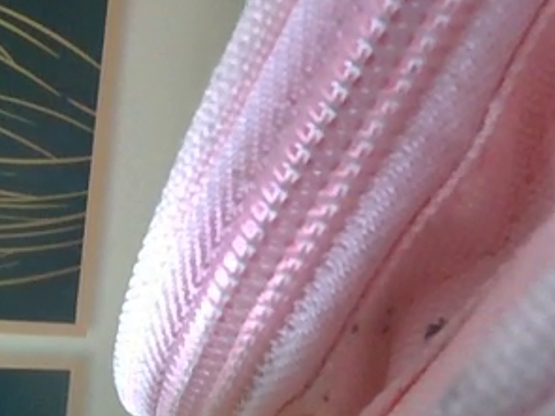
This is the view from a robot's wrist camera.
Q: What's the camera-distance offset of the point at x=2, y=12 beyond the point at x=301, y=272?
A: Roughly 57.8 centimetres.
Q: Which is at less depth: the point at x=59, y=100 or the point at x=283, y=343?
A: The point at x=283, y=343.
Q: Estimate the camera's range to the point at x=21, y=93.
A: That's 66.5 centimetres.
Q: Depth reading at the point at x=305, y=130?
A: It's 8.0 centimetres away.
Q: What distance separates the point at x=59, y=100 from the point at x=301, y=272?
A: roughly 63.7 centimetres
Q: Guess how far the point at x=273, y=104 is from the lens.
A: Roughly 8.0 centimetres.
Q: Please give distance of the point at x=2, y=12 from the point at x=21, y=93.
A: My estimate is 7.2 centimetres.
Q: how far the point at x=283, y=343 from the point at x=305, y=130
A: ~2.4 centimetres
